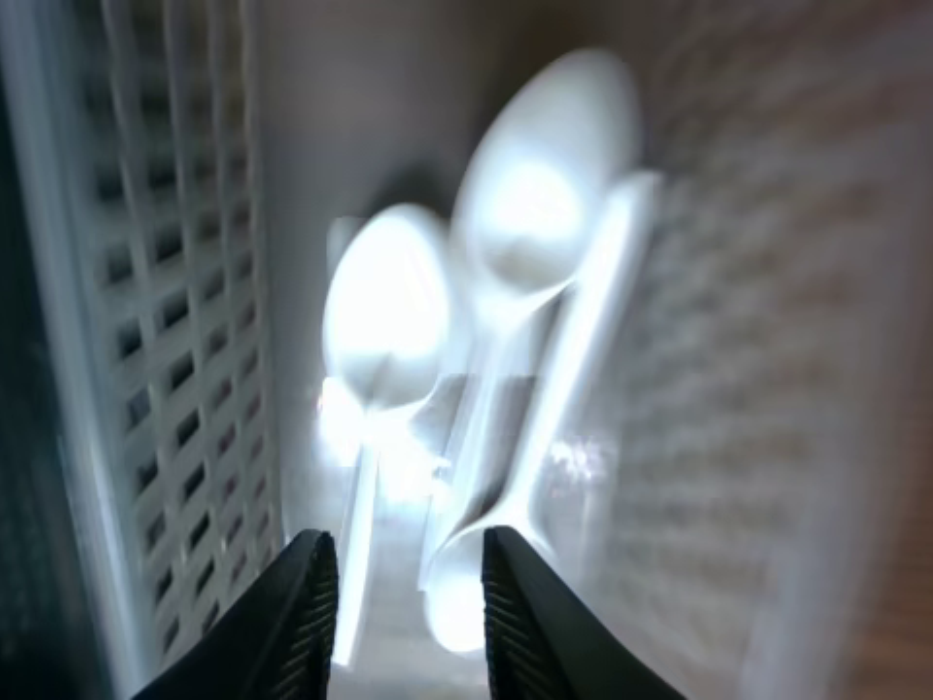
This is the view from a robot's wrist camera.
| gripper advance to level with the spoon @ x=591, y=312 | 8.9cm |
| the spoon @ x=591, y=312 left/right of gripper | right |
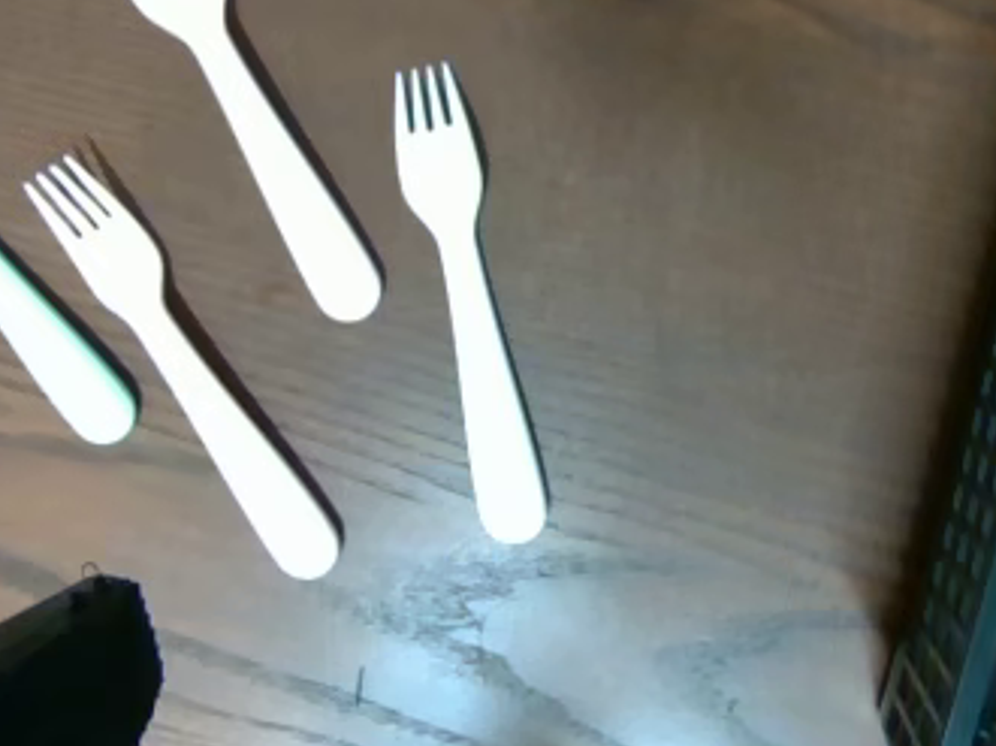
| gripper advance to level with the white plastic fork @ x=110, y=243 | 22.9cm |
| the white plastic fork @ x=110, y=243 left/right of gripper | left |
